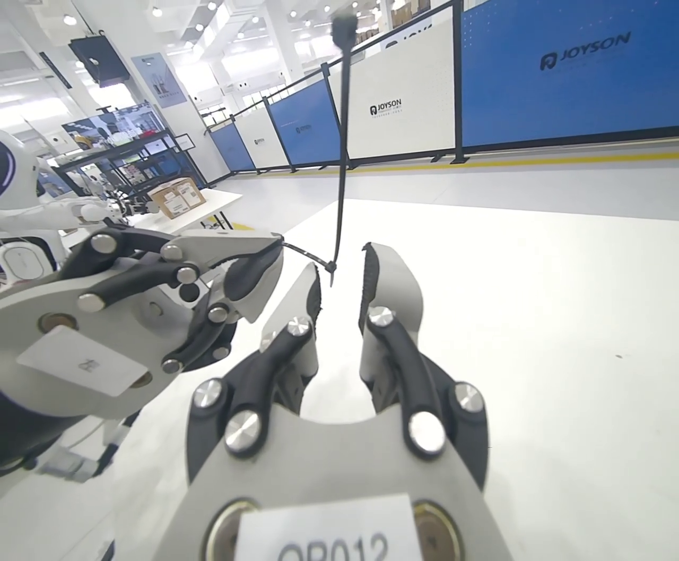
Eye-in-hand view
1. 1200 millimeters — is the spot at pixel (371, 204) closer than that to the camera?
yes
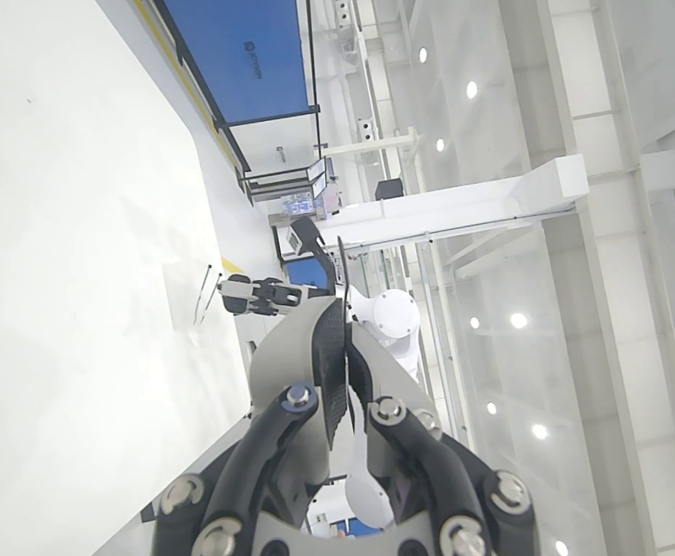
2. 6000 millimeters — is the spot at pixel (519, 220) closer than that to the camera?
yes
